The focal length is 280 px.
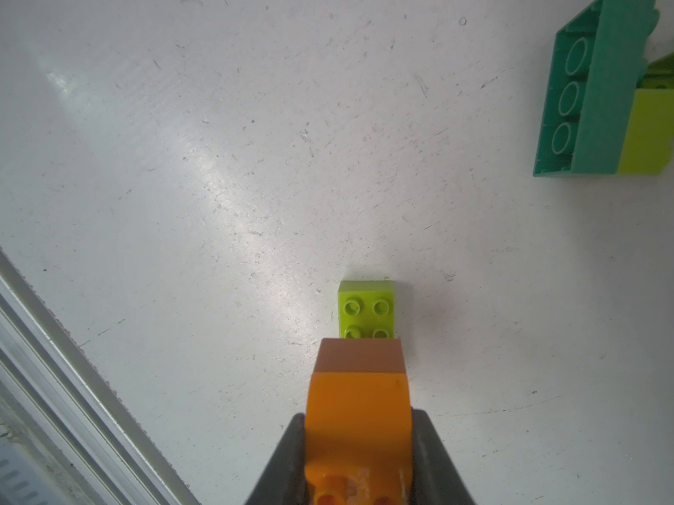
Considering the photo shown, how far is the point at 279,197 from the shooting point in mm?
165

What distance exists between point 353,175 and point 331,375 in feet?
0.344

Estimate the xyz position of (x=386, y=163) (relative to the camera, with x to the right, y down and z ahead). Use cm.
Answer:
(2.8, -4.5, 15.7)

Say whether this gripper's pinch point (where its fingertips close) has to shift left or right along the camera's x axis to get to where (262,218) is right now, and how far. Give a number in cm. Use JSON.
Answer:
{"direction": "left", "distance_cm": 4.9}

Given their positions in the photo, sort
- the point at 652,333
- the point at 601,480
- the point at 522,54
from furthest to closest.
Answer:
the point at 601,480
the point at 652,333
the point at 522,54

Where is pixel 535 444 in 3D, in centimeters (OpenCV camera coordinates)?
(13.2, 12.0, 18.3)

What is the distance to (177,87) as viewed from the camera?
0.518 ft

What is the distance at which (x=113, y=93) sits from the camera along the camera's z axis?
6.35 inches

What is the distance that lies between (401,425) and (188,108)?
0.176 meters

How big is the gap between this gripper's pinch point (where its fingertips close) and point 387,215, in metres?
0.104

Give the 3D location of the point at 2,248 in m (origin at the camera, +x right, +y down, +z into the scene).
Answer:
(-0.216, -0.002, 0.185)

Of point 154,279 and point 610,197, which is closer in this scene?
point 610,197

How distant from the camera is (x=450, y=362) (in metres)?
0.176

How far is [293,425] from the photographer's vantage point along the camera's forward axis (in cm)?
8.3

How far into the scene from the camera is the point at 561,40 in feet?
0.450

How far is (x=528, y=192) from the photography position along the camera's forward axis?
0.154 m

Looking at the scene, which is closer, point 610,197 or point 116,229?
point 610,197

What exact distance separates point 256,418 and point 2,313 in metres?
0.186

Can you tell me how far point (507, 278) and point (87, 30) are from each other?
0.263 metres

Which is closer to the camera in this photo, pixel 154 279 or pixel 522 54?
pixel 522 54

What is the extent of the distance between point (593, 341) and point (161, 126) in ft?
0.912

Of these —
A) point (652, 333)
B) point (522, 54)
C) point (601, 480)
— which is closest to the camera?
point (522, 54)

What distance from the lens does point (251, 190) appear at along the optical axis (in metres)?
0.165

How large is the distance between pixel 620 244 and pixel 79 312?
1.102 feet

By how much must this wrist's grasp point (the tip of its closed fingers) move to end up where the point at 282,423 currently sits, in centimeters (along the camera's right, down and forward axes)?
(-4.4, 5.8, 10.2)

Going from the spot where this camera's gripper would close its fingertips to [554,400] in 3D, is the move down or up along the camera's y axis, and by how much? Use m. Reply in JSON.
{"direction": "down", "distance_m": 0.033}

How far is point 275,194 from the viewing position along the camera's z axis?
16.4 centimetres
